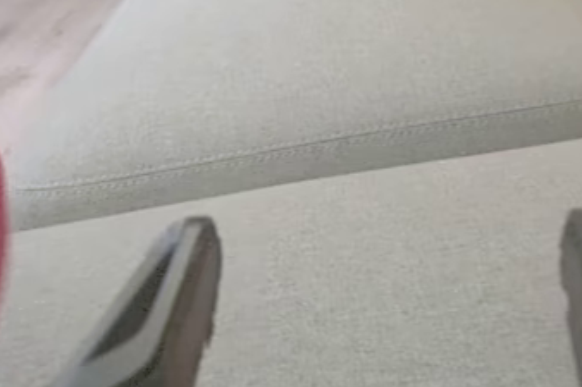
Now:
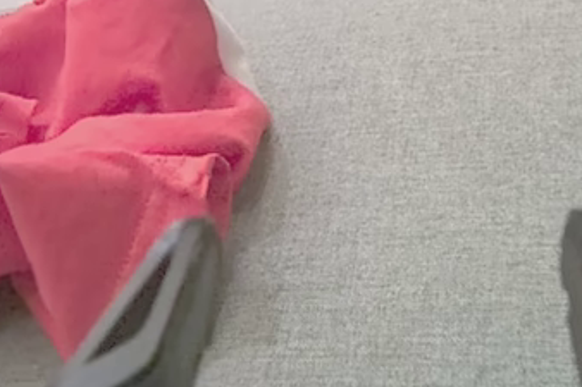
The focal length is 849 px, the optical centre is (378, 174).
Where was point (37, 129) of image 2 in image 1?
out of view
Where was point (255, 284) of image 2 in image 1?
out of view
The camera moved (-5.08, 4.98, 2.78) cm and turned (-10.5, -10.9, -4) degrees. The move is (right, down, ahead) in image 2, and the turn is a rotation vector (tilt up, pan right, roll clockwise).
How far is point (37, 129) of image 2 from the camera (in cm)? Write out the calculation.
Same point in image 1: out of view, so can't triangulate
Depth ~ 28.7 cm
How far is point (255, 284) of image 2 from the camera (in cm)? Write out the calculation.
Same point in image 1: out of view, so can't triangulate
Depth ~ 24.0 cm
